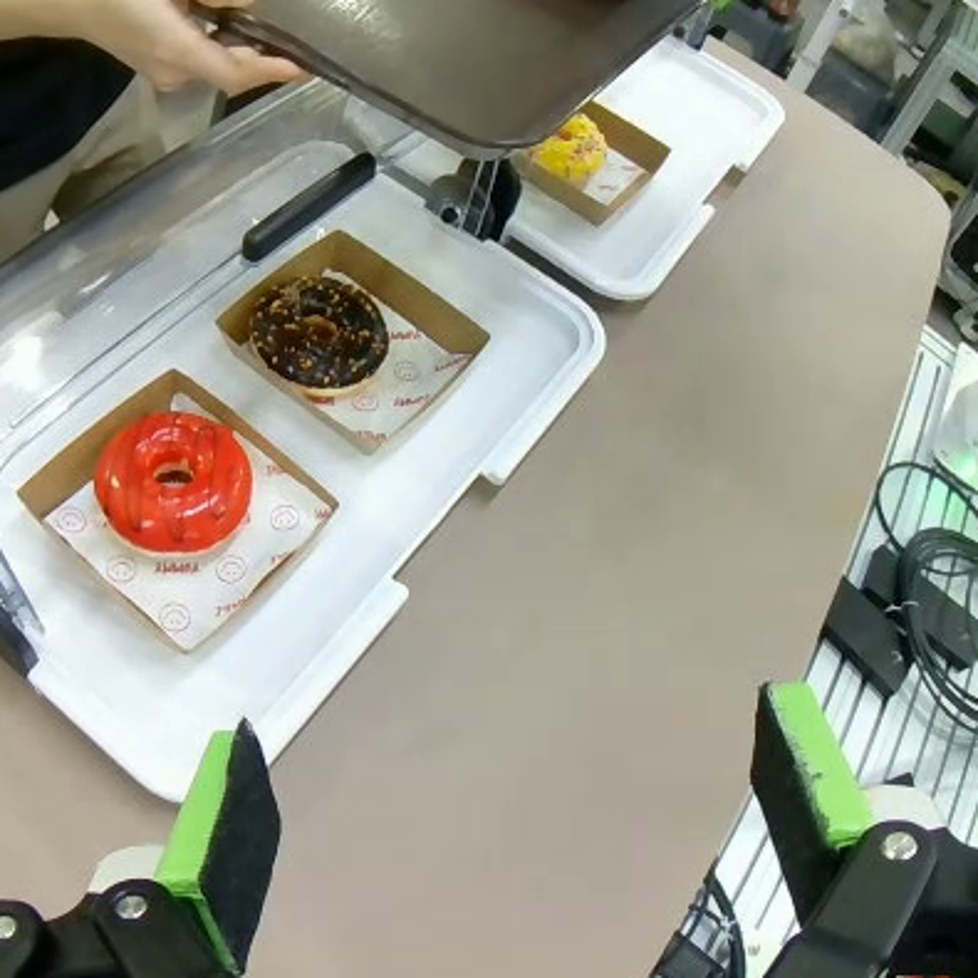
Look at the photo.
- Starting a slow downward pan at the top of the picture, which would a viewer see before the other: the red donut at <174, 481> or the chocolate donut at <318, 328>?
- The chocolate donut.
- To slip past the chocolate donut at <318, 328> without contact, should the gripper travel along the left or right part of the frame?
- Right.
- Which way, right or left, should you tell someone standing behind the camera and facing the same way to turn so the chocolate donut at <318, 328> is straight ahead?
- Left.
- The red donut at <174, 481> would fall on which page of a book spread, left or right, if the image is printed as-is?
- Left.
